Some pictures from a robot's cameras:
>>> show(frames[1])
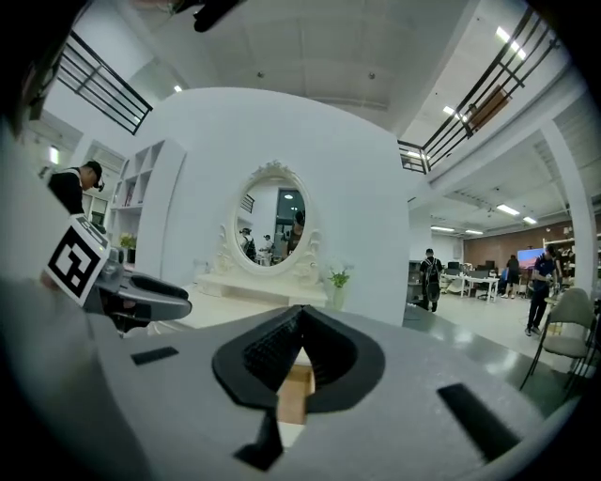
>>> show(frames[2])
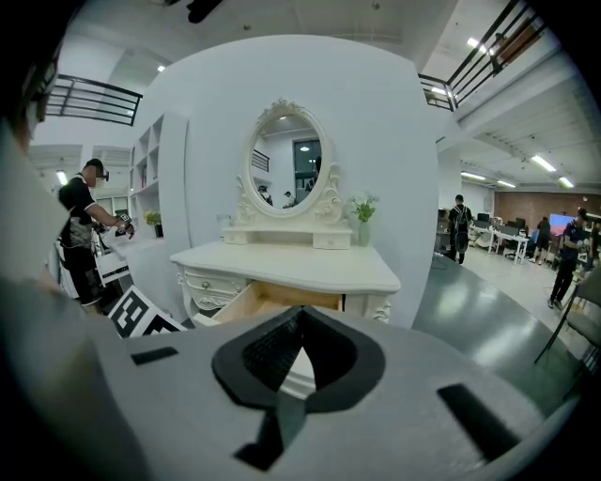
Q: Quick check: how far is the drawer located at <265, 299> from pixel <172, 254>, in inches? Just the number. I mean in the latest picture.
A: 43.3
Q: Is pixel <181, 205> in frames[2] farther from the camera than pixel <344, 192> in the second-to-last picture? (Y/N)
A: Y
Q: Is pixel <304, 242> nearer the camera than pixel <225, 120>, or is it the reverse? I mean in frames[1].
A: pixel <304, 242>
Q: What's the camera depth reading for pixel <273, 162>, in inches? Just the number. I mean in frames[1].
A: 32.3
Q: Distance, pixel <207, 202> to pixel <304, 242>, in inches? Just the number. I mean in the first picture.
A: 30.9
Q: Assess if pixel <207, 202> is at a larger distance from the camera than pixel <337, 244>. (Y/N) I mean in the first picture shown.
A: Y
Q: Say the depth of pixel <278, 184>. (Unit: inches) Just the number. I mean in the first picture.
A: 34.6
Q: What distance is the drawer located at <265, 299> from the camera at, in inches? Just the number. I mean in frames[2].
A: 19.7
